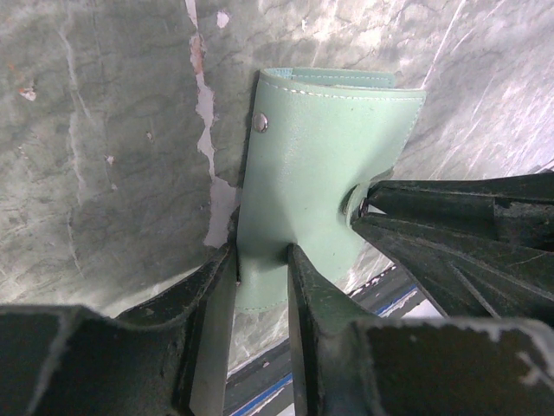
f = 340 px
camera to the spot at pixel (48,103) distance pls 0.083 m.
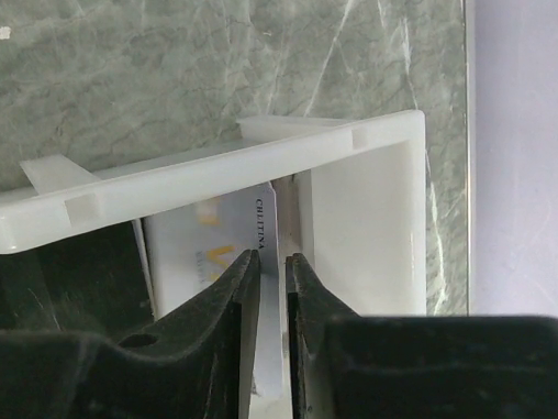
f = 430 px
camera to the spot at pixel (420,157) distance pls 0.168 m.
